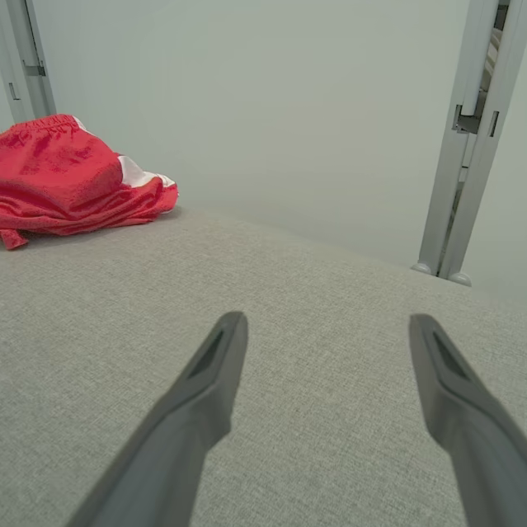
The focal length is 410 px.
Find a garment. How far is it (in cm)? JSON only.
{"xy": [47, 182], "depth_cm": 40.2}
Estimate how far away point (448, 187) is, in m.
0.655
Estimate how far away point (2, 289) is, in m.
0.350
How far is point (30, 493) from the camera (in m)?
0.204
